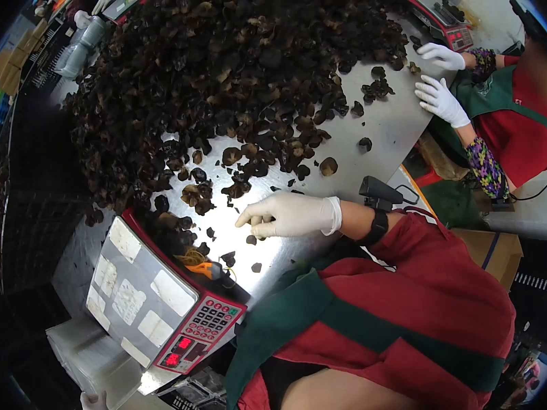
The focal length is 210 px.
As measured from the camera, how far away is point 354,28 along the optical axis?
373mm

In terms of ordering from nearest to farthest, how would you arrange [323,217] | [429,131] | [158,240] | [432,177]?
[323,217] → [158,240] → [429,131] → [432,177]

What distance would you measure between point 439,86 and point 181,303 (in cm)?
75.8

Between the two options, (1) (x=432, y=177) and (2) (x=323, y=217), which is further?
(1) (x=432, y=177)

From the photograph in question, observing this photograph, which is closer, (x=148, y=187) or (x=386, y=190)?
(x=386, y=190)

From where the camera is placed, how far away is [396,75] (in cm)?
41.5

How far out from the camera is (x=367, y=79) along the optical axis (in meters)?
0.417

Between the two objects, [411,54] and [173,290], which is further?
[411,54]

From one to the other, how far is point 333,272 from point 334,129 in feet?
0.950

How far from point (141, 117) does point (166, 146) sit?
0.094 meters

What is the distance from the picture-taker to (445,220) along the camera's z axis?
1676 millimetres

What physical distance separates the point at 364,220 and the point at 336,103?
0.852 feet

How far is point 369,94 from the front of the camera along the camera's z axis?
1.314 feet

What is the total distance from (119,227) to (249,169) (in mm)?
278

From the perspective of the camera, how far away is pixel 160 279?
306mm

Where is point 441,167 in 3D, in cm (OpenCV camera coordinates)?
(70.6, -15.7, 66.7)

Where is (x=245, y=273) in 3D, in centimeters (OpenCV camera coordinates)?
(-5.7, 14.1, 41.4)

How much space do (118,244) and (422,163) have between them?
172.0 cm

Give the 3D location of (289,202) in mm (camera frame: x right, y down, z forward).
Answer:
(21, -3, 288)

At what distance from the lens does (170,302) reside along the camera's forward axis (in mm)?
305

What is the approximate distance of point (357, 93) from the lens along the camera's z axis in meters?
0.410

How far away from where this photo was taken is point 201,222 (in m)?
0.415

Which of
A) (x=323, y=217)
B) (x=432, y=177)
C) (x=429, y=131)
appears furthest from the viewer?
(x=432, y=177)
